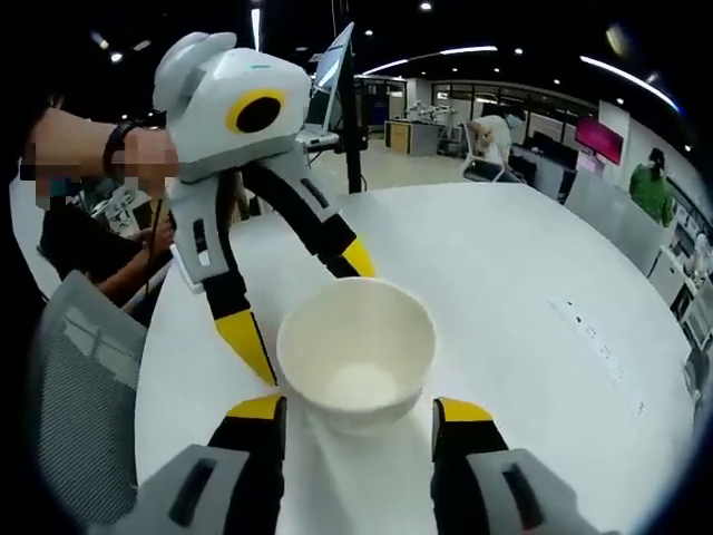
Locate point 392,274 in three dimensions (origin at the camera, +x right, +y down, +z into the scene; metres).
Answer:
(0.048, -0.015, 0.319)

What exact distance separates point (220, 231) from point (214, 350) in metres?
0.183

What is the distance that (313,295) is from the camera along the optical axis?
0.414ft

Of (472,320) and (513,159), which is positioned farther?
(513,159)

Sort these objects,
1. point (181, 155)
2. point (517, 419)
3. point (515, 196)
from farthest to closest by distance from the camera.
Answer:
point (515, 196), point (517, 419), point (181, 155)

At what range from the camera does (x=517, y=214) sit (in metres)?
0.491

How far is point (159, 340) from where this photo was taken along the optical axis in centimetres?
23.4

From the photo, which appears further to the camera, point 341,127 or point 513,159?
point 513,159

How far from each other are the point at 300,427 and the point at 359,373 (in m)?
0.089

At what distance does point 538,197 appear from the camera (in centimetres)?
63.6

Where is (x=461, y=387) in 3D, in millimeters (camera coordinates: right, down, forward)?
(100, 98, 195)

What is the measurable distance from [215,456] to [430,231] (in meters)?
0.428

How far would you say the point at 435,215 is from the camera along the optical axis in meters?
0.457

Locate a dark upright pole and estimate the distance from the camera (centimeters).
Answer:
(348, 112), 43.1 centimeters

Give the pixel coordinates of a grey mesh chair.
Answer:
(78,391)

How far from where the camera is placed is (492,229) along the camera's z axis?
0.423 meters

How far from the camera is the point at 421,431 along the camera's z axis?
16.7cm

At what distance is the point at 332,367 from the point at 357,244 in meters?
0.085

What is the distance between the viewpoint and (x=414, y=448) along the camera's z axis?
0.156m
